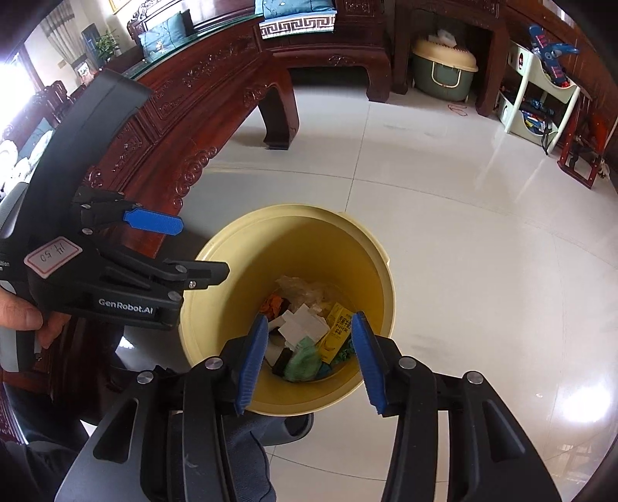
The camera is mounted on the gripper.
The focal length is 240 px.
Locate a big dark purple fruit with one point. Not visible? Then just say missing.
missing

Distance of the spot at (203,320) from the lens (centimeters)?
From where the picture was taken, the spot at (203,320) is about 32 cm away.

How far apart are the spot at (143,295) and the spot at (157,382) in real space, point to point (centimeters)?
The Euclidean distance from the spot at (143,295) to the spot at (157,382) measures 4 cm.

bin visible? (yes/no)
yes

